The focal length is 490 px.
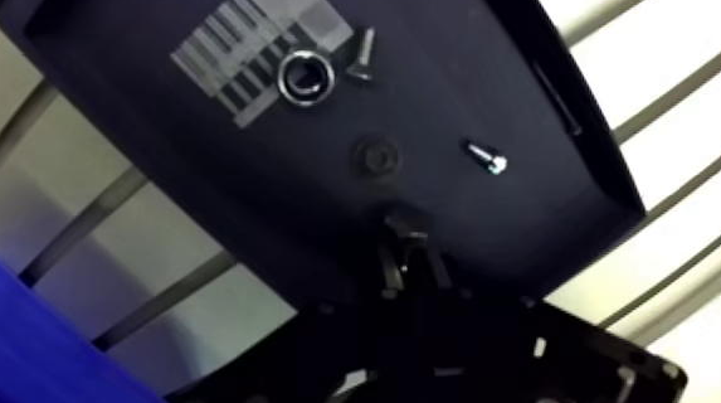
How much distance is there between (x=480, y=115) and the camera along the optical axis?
0.166 metres

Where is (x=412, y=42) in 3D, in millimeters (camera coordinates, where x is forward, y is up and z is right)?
(153, 52, 18)

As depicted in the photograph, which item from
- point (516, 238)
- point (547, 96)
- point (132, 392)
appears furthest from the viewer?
point (132, 392)

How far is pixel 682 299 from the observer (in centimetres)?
23.1

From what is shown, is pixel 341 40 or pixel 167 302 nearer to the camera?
pixel 341 40

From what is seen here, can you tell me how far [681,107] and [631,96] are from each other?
3.3cm

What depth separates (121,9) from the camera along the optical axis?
0.448ft

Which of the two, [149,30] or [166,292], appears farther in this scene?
[166,292]

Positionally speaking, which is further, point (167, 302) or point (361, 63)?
point (167, 302)

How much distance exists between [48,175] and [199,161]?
7.0 cm

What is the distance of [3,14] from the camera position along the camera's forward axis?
0.358ft

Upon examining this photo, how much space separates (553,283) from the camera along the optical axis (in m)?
0.176

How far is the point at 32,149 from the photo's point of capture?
16.1 centimetres

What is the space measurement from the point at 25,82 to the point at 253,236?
10.9 cm

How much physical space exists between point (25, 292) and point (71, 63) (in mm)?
120

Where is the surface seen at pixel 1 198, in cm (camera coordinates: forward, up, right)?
(16.9, 0.3, -15.6)

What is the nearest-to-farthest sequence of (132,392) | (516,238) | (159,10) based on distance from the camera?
(159,10) → (516,238) → (132,392)

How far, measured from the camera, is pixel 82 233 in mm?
184

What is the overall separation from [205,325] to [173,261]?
3.7 cm

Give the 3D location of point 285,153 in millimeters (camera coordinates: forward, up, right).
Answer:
(167, 17, -26)

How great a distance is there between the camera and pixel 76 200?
6.83 inches

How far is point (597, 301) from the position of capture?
0.222m

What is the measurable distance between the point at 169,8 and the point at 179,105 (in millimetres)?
34
